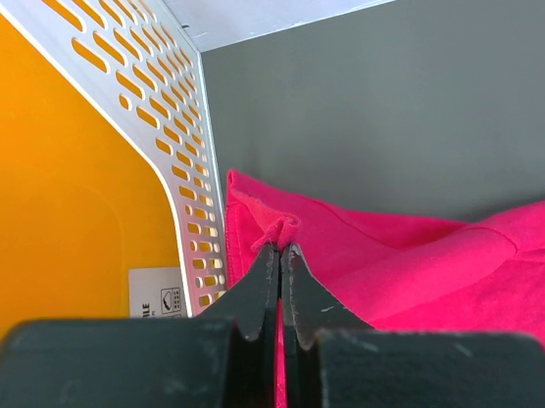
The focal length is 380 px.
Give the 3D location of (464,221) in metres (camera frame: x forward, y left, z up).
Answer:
(0.274, -0.139, -0.013)

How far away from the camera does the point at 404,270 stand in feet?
0.82

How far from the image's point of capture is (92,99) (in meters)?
0.17

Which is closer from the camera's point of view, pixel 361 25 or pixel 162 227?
pixel 162 227

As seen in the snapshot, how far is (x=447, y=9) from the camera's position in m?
0.31

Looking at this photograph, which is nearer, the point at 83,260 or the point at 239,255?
the point at 83,260

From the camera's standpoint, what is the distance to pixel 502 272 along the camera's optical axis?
0.27 metres

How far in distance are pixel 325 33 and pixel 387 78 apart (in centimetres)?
6.8

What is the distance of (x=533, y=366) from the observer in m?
0.03

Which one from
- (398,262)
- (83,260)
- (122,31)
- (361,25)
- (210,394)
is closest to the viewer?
(210,394)

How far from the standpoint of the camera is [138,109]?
214mm

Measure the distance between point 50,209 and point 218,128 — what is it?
15.3 cm

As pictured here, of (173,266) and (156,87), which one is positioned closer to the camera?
(156,87)

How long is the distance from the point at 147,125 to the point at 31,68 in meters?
0.07

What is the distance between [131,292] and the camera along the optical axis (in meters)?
0.23

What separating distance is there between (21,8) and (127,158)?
0.420 ft

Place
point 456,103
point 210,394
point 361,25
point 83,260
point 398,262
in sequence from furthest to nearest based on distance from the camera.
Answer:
point 361,25
point 456,103
point 398,262
point 83,260
point 210,394

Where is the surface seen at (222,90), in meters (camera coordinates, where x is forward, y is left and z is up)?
(0.340, 0.045, 0.101)

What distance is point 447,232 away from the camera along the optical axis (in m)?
0.27

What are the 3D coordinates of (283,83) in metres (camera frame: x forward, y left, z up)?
(0.329, -0.010, 0.104)

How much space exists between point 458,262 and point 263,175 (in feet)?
0.53

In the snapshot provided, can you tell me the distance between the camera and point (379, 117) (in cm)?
30.8

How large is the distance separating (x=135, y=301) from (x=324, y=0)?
269 mm
